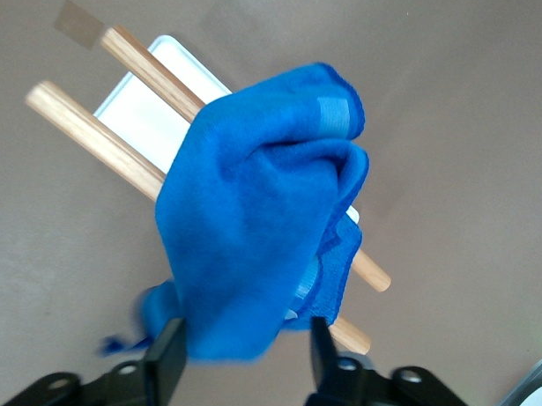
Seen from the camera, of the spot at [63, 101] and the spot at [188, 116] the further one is the spot at [188, 116].
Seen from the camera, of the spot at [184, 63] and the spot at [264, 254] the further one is the spot at [184, 63].
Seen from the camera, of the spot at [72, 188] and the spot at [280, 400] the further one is the spot at [280, 400].
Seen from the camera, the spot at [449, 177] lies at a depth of 35.6 cm.
